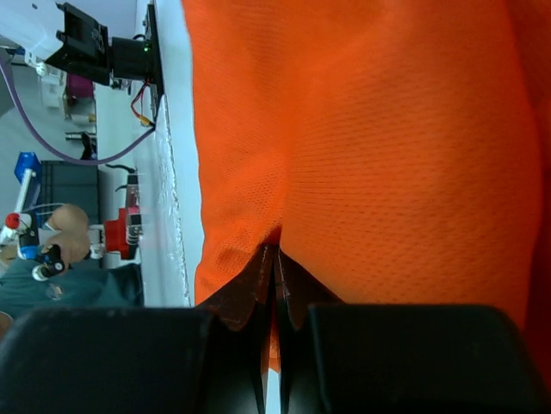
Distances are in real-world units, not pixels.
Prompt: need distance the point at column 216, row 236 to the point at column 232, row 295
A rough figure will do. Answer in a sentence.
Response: The point at column 216, row 236 and the point at column 232, row 295 are 8 cm apart.

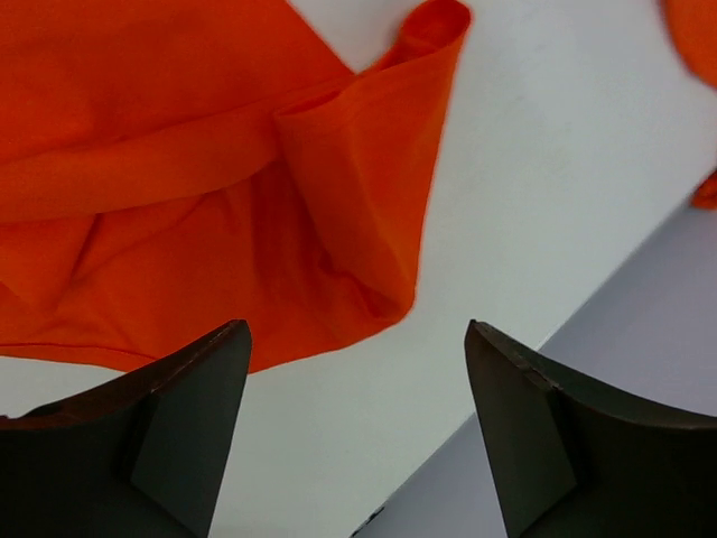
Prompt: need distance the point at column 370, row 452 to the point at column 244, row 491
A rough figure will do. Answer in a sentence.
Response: The point at column 370, row 452 and the point at column 244, row 491 are 12 cm apart.

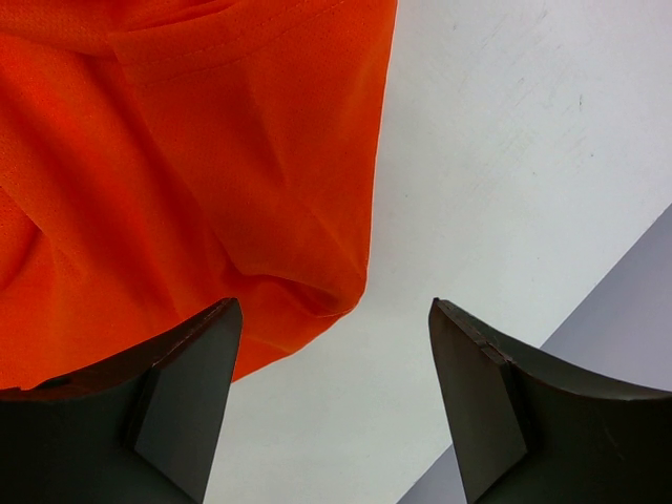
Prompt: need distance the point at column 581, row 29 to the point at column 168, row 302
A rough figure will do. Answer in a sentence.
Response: The point at column 581, row 29 and the point at column 168, row 302 are 26 cm apart.

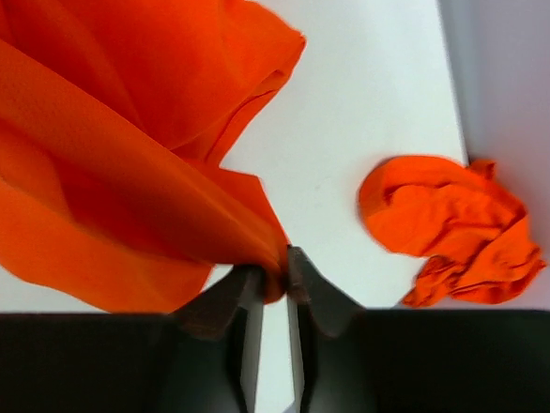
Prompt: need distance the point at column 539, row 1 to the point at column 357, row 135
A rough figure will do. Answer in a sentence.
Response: The point at column 539, row 1 and the point at column 357, row 135 are 16 cm apart.

